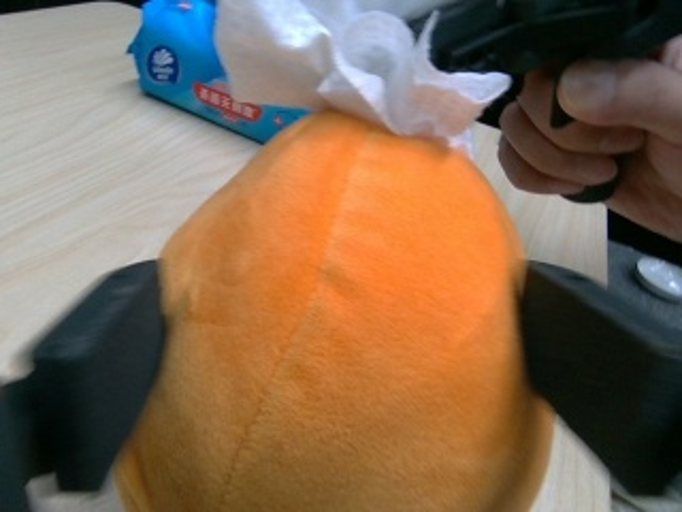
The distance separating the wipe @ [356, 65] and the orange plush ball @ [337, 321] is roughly 6.4 centimeters.
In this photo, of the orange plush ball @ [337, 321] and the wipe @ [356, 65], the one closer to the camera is the orange plush ball.
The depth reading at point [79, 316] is 6.5 centimeters.
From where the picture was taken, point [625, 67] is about 14.7 centimeters away.
